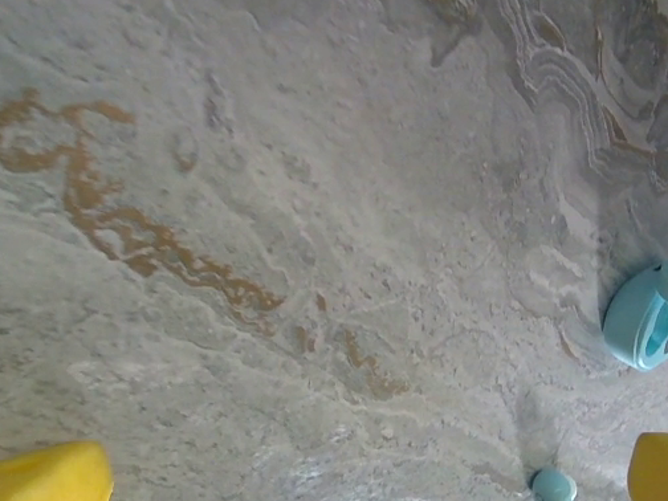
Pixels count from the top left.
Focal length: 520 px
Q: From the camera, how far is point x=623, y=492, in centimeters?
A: about 27.9 cm
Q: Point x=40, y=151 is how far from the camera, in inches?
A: about 3.3 in
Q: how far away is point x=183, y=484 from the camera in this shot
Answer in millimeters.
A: about 117 mm
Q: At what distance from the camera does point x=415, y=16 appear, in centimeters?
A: about 11.6 cm
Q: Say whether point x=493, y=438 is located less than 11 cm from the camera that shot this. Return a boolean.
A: false
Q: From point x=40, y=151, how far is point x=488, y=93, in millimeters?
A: about 104 mm
